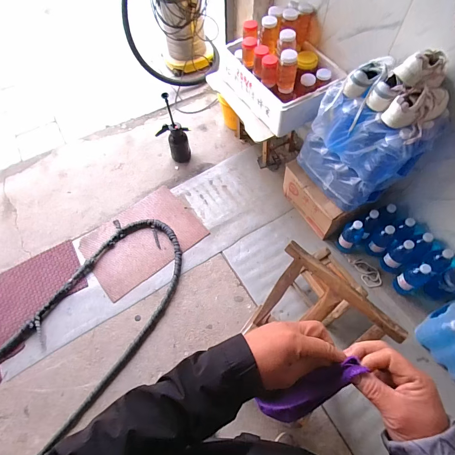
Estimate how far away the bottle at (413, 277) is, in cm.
149.0
